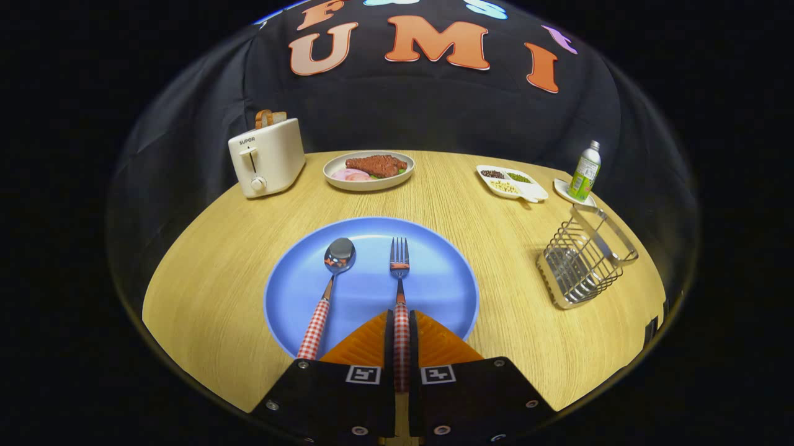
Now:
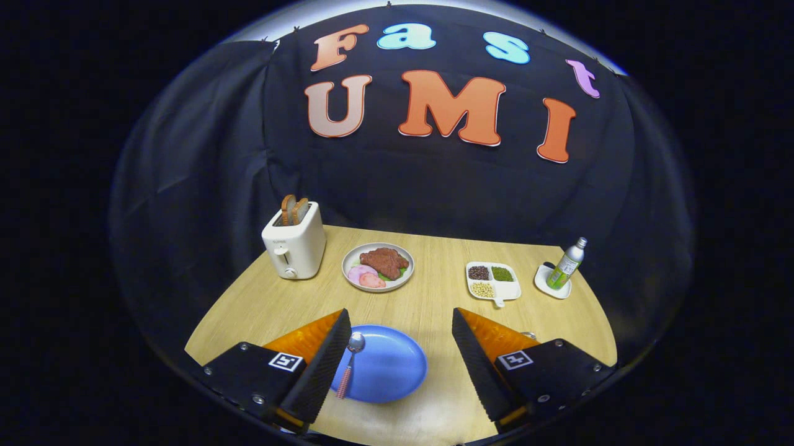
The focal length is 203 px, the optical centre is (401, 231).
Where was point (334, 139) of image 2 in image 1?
[317, 76]
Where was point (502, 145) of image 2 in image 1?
[491, 69]
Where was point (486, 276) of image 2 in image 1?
[503, 177]
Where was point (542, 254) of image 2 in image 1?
[552, 174]
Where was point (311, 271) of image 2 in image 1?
[284, 181]
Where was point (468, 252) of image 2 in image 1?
[473, 162]
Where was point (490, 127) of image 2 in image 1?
[478, 56]
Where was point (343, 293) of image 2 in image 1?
[325, 198]
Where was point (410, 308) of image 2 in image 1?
[418, 206]
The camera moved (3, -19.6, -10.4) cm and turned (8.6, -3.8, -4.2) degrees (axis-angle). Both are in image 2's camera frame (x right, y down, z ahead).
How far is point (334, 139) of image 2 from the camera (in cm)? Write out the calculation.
In image 1: (317, 76)
Lens distortion: too large to triangulate
Depth ≈ 67.9 cm
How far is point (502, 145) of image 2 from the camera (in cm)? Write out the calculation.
In image 1: (491, 69)
Lens distortion: too large to triangulate
Depth ≈ 56.7 cm
